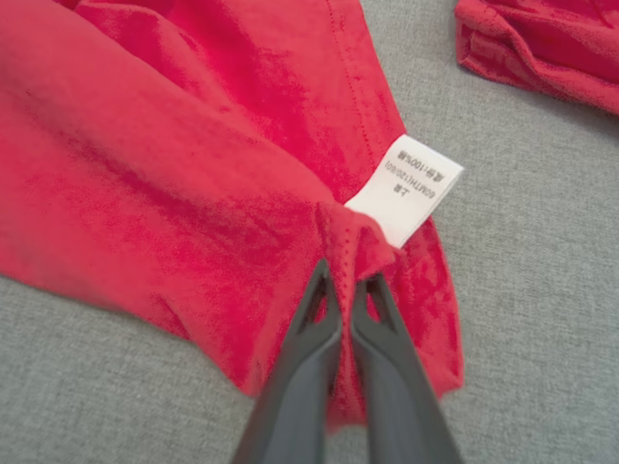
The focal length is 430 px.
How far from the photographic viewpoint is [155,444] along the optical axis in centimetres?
11.5

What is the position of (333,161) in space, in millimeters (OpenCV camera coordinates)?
(9, -25, 153)

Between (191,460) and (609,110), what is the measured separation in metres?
0.198

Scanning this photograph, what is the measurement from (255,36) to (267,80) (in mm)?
21

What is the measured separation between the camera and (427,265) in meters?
0.133

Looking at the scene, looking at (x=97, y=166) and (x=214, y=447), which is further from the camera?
(x=97, y=166)

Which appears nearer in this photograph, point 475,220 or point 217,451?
point 217,451

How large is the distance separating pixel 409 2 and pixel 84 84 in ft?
0.555

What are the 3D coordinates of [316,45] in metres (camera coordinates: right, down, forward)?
(0.003, -0.075, 0.173)

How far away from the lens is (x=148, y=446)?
0.376ft

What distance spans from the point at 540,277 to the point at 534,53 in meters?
0.104

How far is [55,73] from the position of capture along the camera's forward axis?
0.153m

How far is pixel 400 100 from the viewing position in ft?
0.590

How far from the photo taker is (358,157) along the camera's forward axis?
15.3 cm

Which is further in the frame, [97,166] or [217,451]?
[97,166]

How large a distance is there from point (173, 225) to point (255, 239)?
1.11 inches

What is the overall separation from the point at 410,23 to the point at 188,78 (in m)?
0.118

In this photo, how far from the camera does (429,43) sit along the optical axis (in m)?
0.205

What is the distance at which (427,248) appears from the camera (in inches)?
5.31

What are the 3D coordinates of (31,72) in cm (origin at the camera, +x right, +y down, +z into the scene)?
(-9.8, -5.6, 15.4)

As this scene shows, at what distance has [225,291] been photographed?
0.132 m
